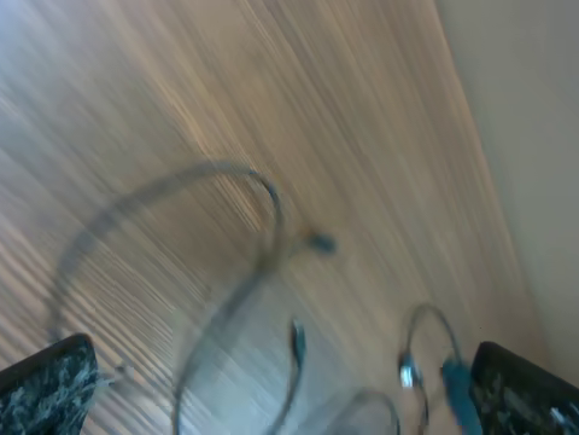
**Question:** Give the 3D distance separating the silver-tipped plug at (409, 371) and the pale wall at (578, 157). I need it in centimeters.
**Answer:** It comes to 36.1 cm.

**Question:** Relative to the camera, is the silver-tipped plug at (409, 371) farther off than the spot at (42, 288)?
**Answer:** yes

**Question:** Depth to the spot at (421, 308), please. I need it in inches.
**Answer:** I'd say 19.2 in.

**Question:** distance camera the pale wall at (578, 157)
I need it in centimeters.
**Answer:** 51.8 cm from the camera.

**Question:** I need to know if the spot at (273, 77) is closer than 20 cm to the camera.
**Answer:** no

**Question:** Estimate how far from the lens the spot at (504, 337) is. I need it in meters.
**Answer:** Somewhere near 0.648 m.

